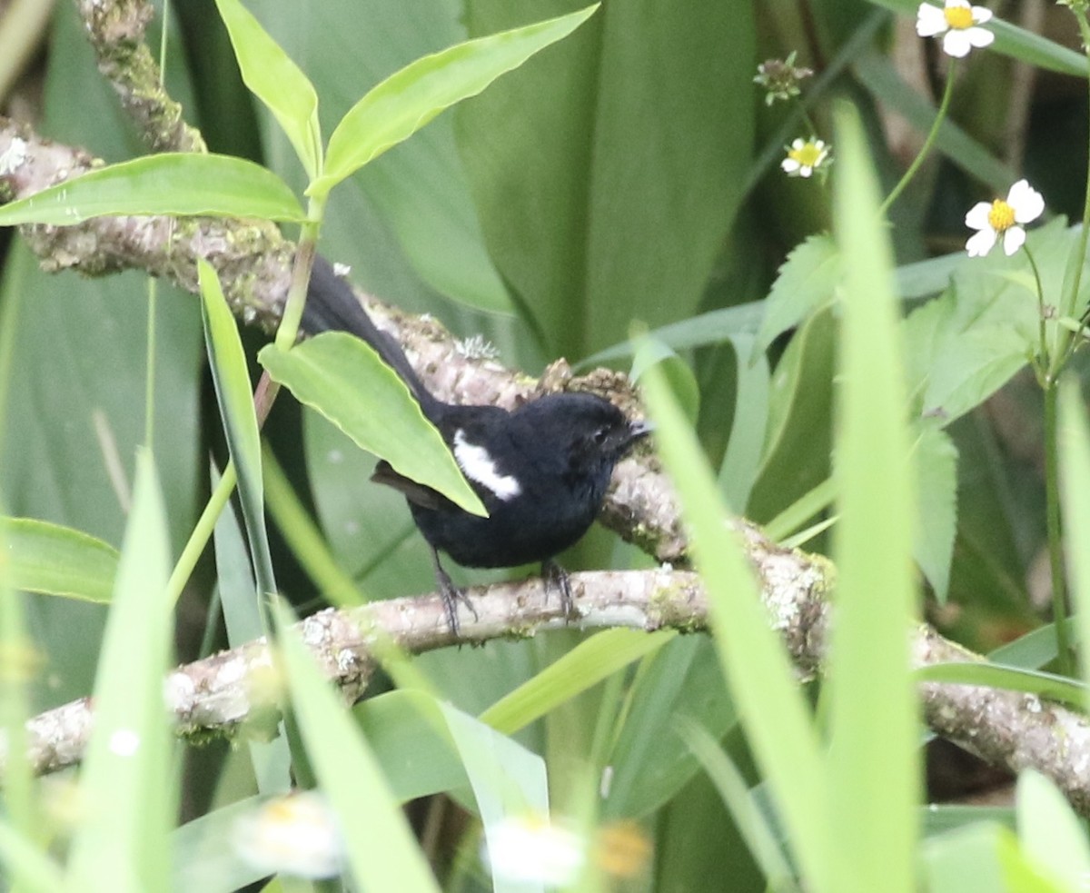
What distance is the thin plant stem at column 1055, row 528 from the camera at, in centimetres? It's 41.7 cm away.
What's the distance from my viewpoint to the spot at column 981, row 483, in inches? It's roughly 25.2 in from the lens.
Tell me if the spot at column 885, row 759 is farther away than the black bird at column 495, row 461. No
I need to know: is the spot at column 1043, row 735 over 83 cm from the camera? No
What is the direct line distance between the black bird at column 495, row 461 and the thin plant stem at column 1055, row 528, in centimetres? They're about 16.8 cm apart.
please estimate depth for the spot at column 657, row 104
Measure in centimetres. About 54.0 cm from the camera.
